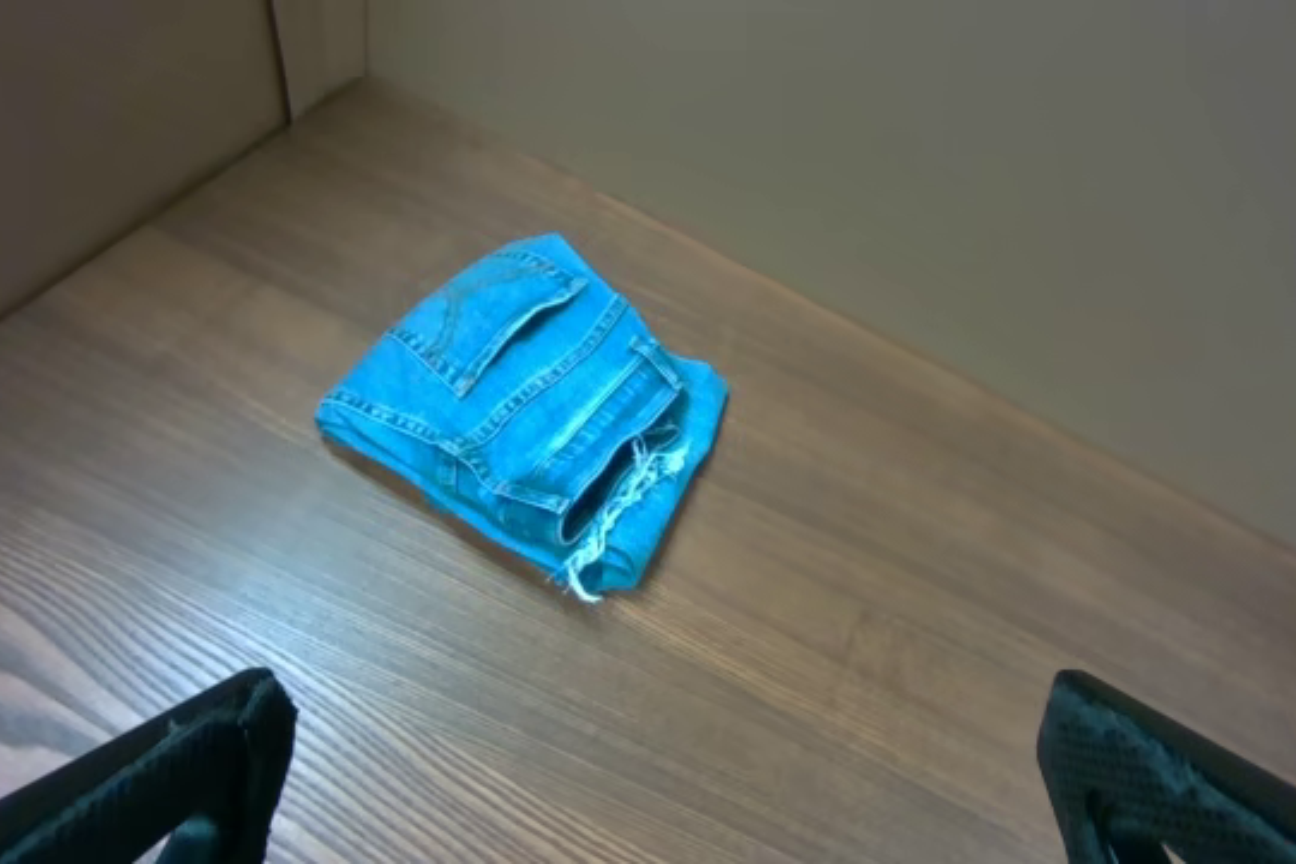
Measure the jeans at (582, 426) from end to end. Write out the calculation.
True size ≈ 23.5 cm
Edge pixels: (408, 314), (685, 492)
Apparent size = √((685 - 408)² + (492 - 314)²) = 329 px
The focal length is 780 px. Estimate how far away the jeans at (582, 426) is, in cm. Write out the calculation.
Distance = focal length × true size / apparent size = 780 × 23.5 / 329 = 55.7 cm
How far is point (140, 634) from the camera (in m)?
0.445
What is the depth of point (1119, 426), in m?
0.711
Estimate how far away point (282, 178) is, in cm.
66.0
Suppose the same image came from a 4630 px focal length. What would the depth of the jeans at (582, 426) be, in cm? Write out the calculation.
Distance = focal length × true size / apparent size = 4630 × 23.5 / 329 = 330.7 cm
